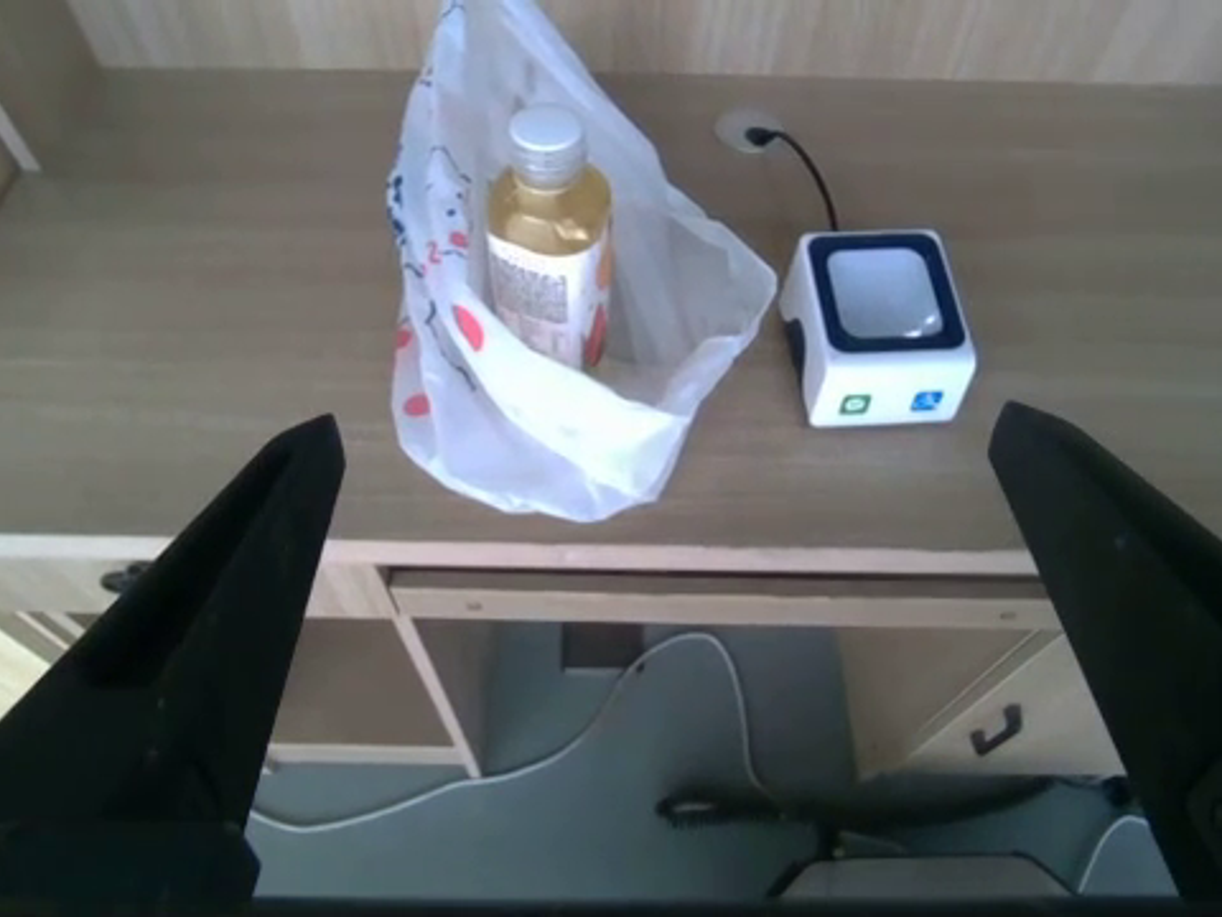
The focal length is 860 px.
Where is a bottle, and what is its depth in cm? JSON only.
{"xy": [548, 194], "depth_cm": 38.1}
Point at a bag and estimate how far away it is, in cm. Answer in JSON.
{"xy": [543, 436], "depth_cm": 40.7}
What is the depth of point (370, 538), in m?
0.44
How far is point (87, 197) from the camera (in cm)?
58.6
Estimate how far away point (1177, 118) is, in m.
0.64
